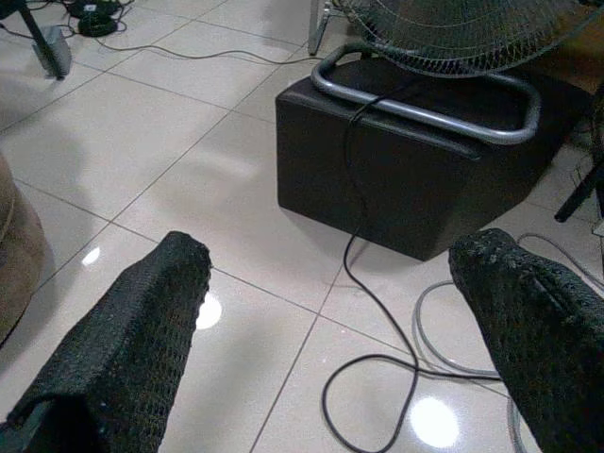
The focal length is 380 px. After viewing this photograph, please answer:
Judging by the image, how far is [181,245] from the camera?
9.1 cm

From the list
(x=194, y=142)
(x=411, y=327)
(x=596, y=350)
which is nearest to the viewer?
(x=596, y=350)

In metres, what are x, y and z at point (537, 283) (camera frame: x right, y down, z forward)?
(0.045, 0.011, 0.072)

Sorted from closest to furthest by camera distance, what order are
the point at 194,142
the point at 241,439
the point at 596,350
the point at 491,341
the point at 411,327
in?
the point at 596,350 < the point at 491,341 < the point at 241,439 < the point at 411,327 < the point at 194,142

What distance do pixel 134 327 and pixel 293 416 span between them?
70.5 centimetres

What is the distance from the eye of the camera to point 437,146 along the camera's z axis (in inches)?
25.78

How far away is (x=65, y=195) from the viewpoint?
3.316 feet

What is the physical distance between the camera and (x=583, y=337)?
6.1 centimetres

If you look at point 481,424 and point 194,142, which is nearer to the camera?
point 481,424

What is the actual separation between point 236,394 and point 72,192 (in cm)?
71.1

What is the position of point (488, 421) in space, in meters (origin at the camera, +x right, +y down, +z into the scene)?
(0.335, 0.349, 0.678)

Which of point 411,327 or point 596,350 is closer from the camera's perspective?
point 596,350

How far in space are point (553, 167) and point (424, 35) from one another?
0.72 m

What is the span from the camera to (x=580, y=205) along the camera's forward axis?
100.8 cm

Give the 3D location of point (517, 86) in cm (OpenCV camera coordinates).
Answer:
(42.2, -27.3, 73.4)

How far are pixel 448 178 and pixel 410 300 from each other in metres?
0.29

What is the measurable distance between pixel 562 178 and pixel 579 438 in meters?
1.23

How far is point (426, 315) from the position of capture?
0.81 metres

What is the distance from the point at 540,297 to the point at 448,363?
29.91 inches

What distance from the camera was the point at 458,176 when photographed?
67.7 centimetres

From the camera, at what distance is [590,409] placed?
0.06 metres

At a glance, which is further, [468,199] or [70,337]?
[468,199]

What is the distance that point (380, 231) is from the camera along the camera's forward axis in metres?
0.89
